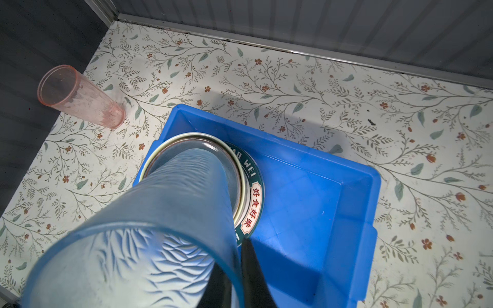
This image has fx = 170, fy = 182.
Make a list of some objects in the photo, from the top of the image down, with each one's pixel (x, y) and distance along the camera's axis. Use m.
- pink plastic cup: [63, 88], 0.360 m
- round plate: [239, 191], 0.237 m
- round plate: [250, 216], 0.313 m
- blue plastic bin: [314, 239], 0.324 m

